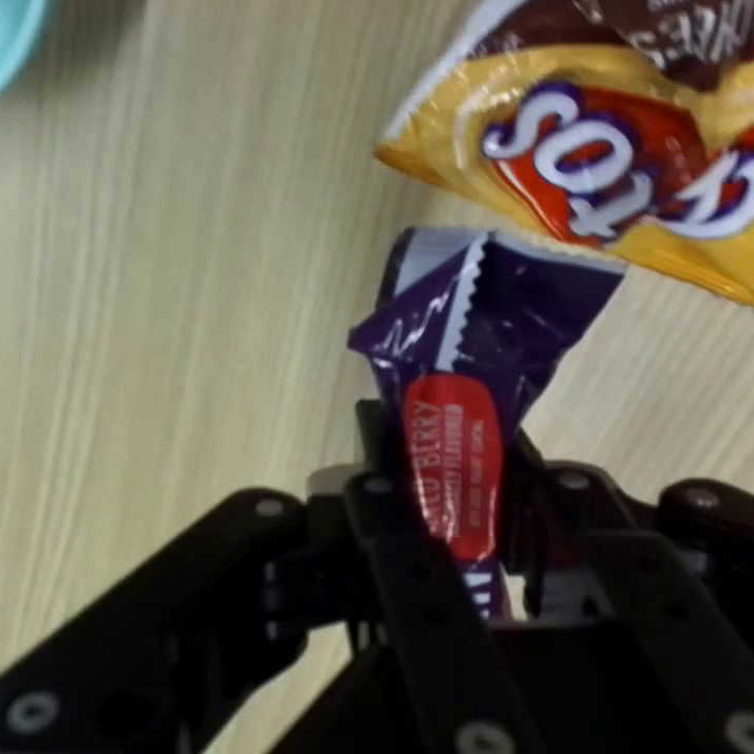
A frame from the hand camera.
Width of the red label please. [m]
0.018 m wide.

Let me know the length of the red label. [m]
0.035 m, roughly.

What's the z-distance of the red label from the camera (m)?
Approximately 0.139 m.

